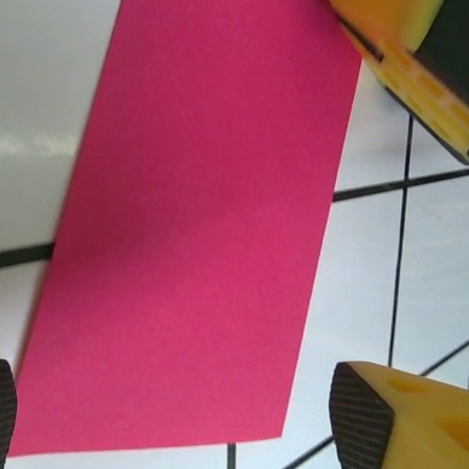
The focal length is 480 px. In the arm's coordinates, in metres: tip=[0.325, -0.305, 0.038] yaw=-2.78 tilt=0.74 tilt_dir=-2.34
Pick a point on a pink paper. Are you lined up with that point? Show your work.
Pink paper: pixel (166, 329)
Spot straight below the gripper: (96, 334)
Offset right in the image ≈ 0.022 m
Offset up in the image ≈ -0.005 m
Image right, in the arm's axes = (cos(yaw), sin(yaw)) = (cos(-2.78), sin(-2.78)) = (-0.935, -0.354)
Image up, in the arm's axes = (-sin(yaw), cos(yaw)) = (0.354, -0.935)
Move = offset right * image right + offset up * image up = 0.022 * (-0.935, -0.354) + (-0.005) * (0.354, -0.935) = (-0.022, -0.003) m
Target = tip + move = (0.325, -0.305) + (-0.022, -0.003) = (0.303, -0.308) m
Distance to move = sqrt((-0.022)^2 + (-0.003)^2) = 0.022 m
Lined up (within 0.02 m)? 0.022 >= 0.02, so no
